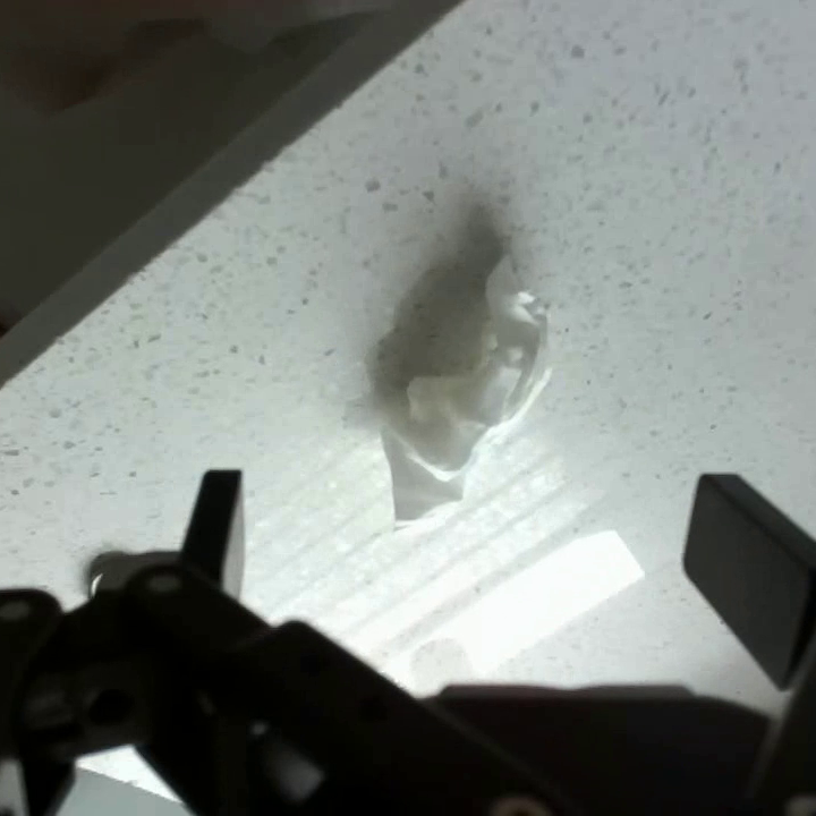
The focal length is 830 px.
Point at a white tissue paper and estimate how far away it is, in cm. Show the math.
Position in the image: (439, 434)
Edges: (393, 498), (539, 300)
Span in the image = √((539 − 393)² + (498 − 300)²) = 246 px
True span ≈ 9.2 cm
Distance from the camera = focal length × true span ÷ span in the image = 830 × 9.2 ÷ 246 = 31.0 cm
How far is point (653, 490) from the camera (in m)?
0.409
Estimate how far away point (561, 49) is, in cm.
25.9
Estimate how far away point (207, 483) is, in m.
0.148
